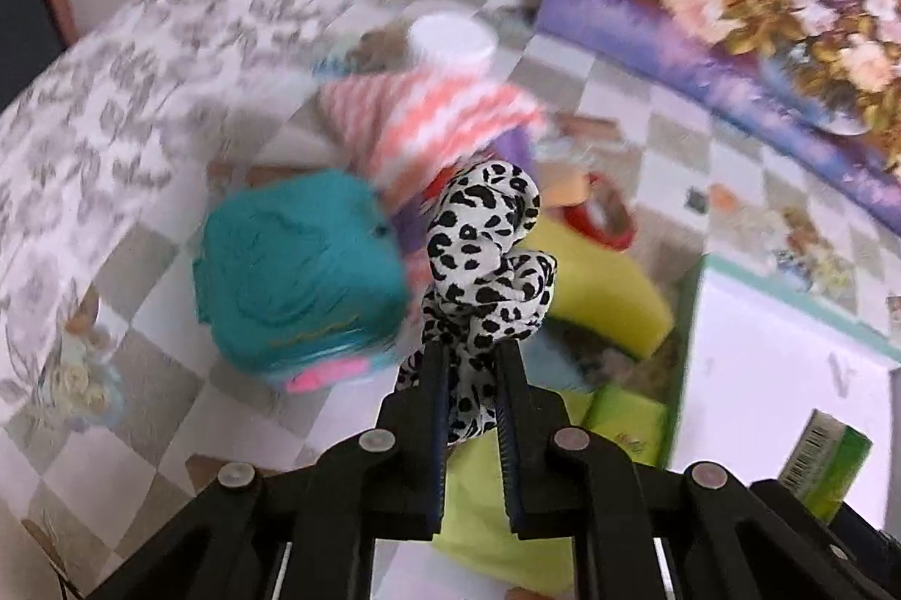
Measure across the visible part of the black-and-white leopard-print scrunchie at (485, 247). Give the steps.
Actual size ≈ 8.5 cm
Opposite edges: (455, 445), (507, 163)
Size in the image = sqrt((507 - 455)^2 + (445 - 163)^2) = 287 px
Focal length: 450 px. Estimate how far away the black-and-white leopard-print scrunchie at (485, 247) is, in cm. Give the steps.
Depth = focal length * actual size / size in the image = 450 * 8.5 / 287 = 13.3 cm
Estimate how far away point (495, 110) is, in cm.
24.3
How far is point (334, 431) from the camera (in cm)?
21.6
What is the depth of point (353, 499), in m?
0.062
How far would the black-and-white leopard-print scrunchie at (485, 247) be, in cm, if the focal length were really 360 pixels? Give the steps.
Depth = focal length * actual size / size in the image = 360 * 8.5 / 287 = 10.7 cm
